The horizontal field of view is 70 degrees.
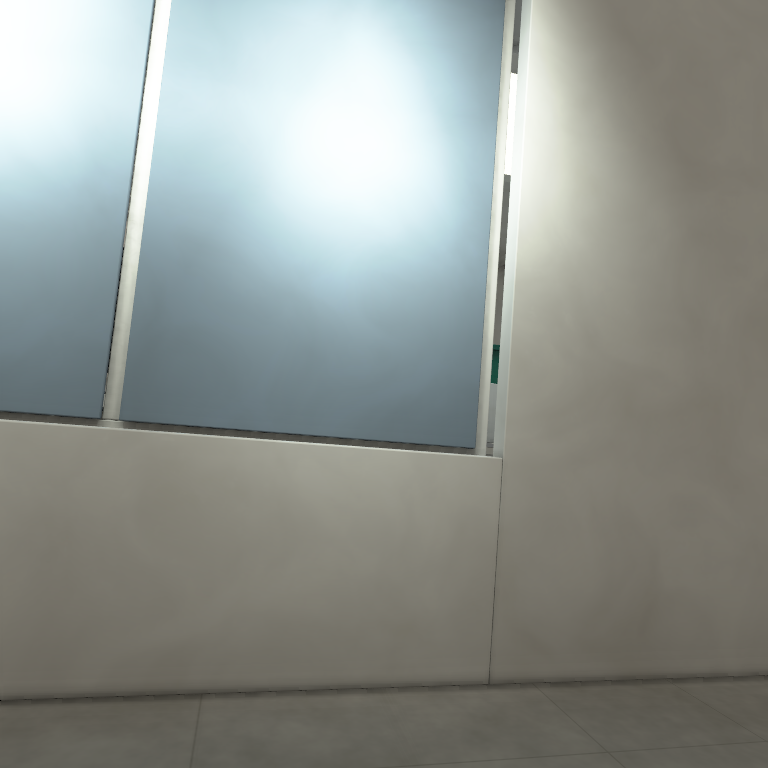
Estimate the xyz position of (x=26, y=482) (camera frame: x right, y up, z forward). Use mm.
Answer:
(-928, -256, 1420)

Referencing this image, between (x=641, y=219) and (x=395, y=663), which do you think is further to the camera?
(x=641, y=219)

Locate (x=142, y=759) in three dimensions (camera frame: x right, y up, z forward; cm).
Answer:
(-52.6, -81.7, 119.0)

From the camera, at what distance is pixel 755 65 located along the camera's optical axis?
83.71 inches

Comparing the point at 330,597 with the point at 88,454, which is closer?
the point at 88,454

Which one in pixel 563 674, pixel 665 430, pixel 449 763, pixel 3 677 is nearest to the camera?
pixel 449 763

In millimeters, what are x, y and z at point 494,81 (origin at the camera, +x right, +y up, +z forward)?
(406, 1111, 2008)

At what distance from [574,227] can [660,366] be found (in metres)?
0.575

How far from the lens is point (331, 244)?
5.958 feet

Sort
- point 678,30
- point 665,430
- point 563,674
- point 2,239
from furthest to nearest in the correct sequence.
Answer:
point 678,30 → point 665,430 → point 563,674 → point 2,239

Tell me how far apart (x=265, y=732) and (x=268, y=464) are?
66.4 centimetres

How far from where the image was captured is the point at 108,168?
5.447ft

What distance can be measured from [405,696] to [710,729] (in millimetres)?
855

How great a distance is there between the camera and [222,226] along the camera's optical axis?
1733mm

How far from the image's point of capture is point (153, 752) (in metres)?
1.218

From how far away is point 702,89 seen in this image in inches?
80.87

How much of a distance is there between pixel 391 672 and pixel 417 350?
3.295 feet

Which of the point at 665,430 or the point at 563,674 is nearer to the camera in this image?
the point at 563,674

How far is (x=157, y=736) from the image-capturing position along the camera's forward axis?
1.279m

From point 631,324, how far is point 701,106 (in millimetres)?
904

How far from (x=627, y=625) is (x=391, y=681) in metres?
0.821

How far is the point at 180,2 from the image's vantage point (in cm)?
174.6

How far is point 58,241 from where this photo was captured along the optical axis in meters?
1.613
